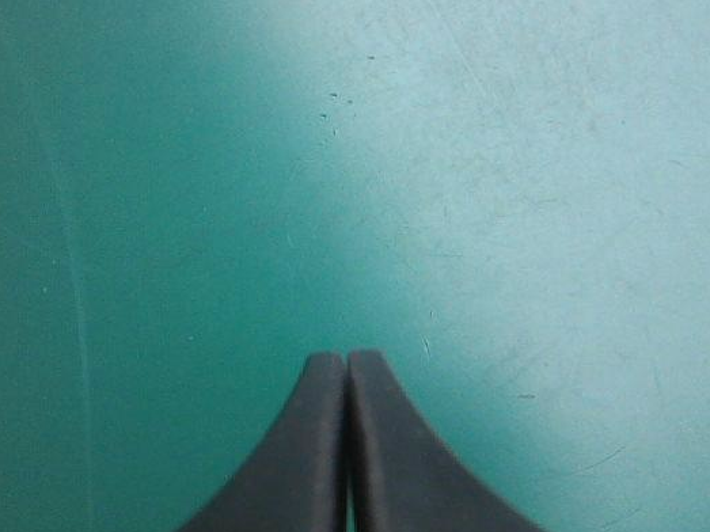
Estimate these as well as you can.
Looking through the camera, point (194, 367) is about 0.343 meters away.
Point (340, 60) appears at a camera distance of 0.356 meters.
Relative to the camera, point (364, 447) sits at a depth of 0.089 meters.
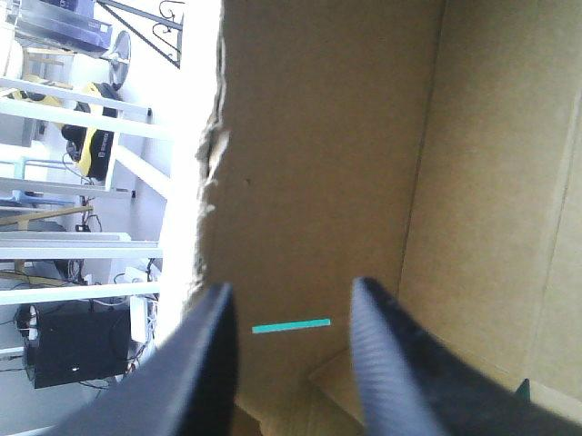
Looking through the camera, point (471, 398) is about 0.066 meters away.
Point (370, 395) appears at a camera distance of 0.099 meters.
Relative to the camera, point (52, 397) sits at a depth of 2.784 meters.
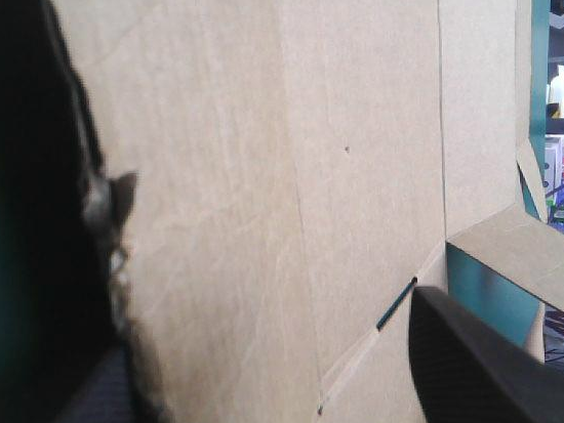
Looking through the camera, point (367, 46) is about 0.203 meters away.
Point (348, 59) appears at a camera distance of 0.189 meters.
Relative to the camera, point (18, 66) sits at a depth of 0.085 meters.
